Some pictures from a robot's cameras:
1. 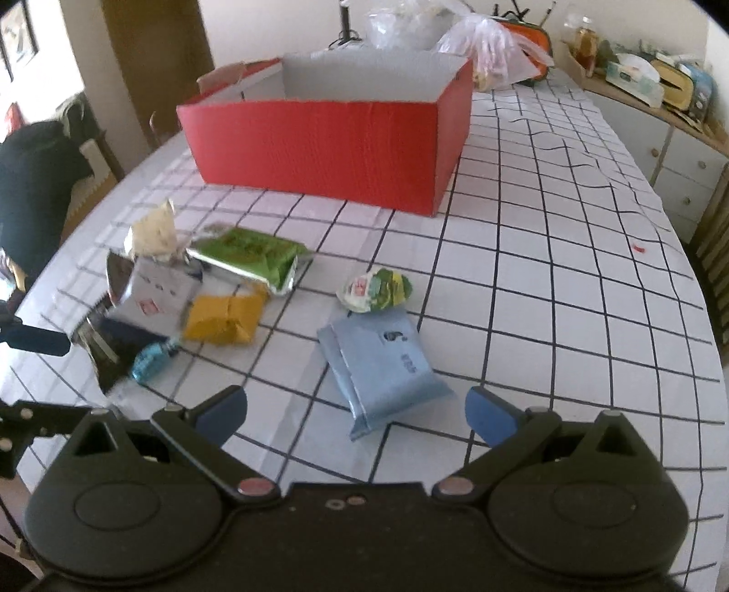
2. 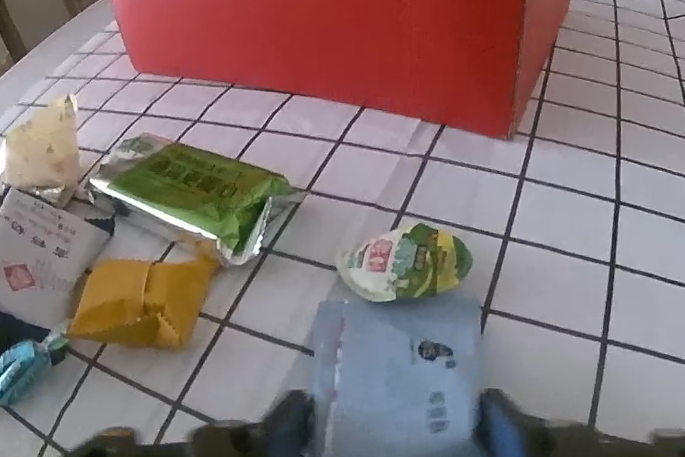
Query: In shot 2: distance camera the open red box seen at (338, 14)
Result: About 22.3 centimetres.
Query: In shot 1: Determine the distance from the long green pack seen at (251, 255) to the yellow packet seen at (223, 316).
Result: Close to 6.0 centimetres.
